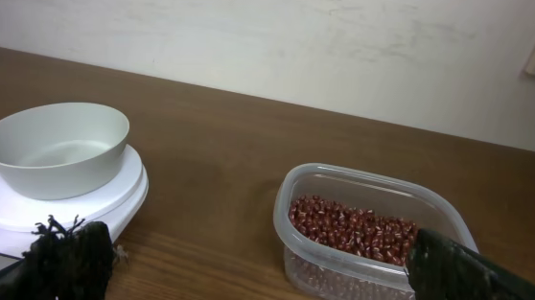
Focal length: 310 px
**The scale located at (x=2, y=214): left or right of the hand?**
Left

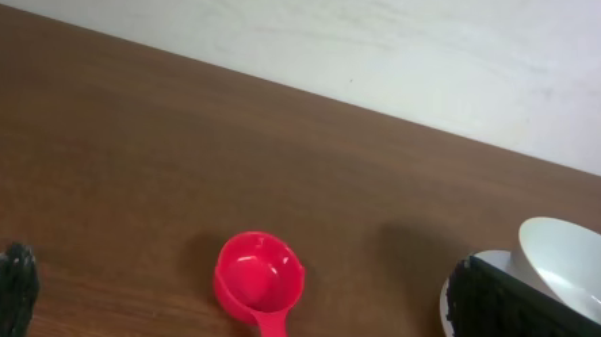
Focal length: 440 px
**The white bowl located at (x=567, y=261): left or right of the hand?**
Right

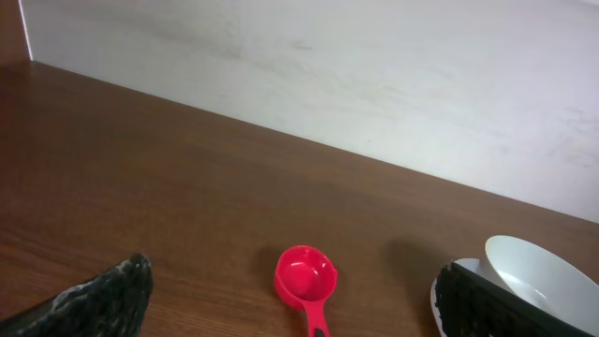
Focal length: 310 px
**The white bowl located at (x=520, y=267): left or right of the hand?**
Right

